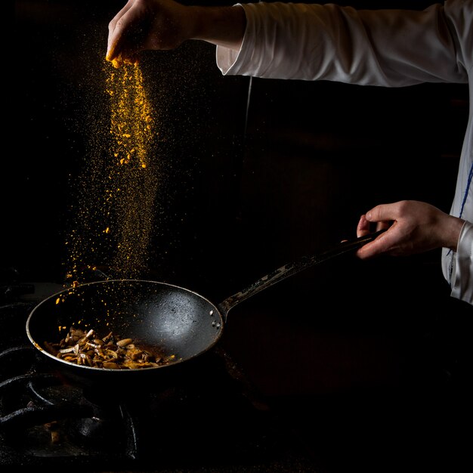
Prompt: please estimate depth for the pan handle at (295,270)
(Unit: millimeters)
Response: Approximately 1076 millimeters.

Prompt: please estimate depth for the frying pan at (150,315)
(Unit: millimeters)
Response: Approximately 1204 millimeters.

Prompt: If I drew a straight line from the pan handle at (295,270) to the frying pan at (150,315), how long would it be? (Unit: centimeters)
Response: Somewhere around 26.2 centimeters.

